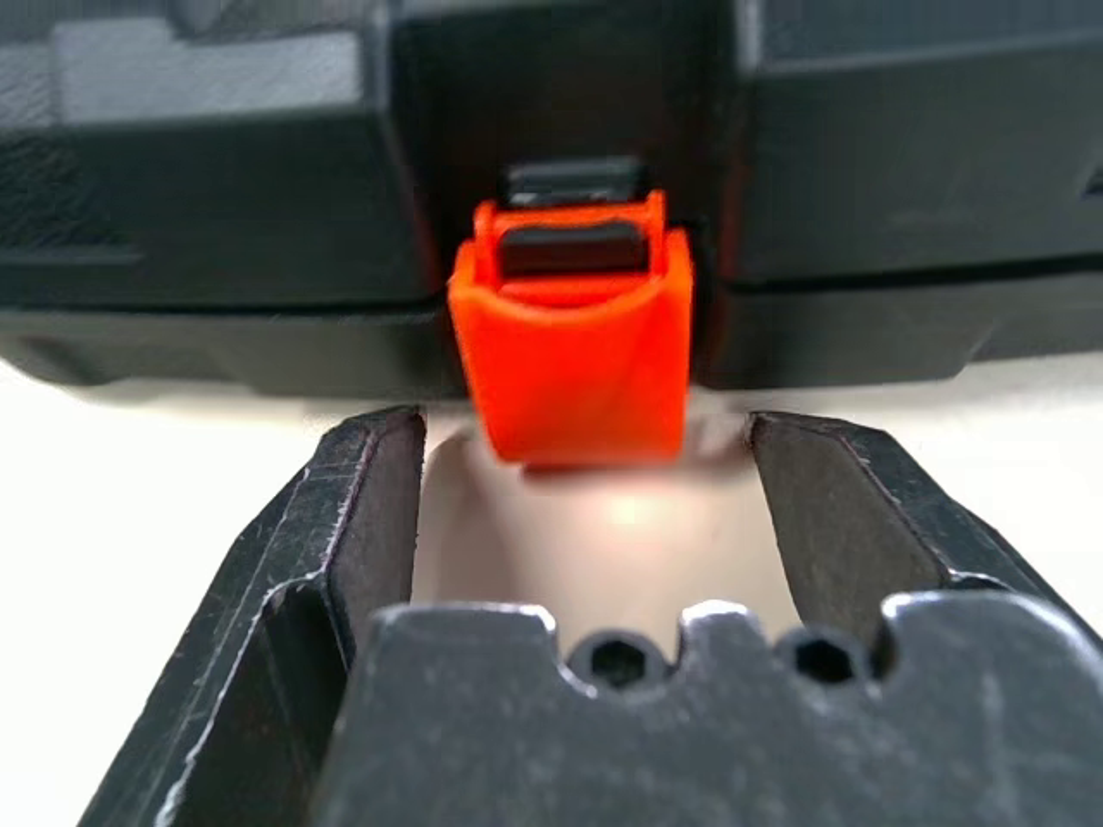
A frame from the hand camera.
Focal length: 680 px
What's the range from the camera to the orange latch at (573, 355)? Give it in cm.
8.1 centimetres.
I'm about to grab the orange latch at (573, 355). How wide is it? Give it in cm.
2.7 centimetres.
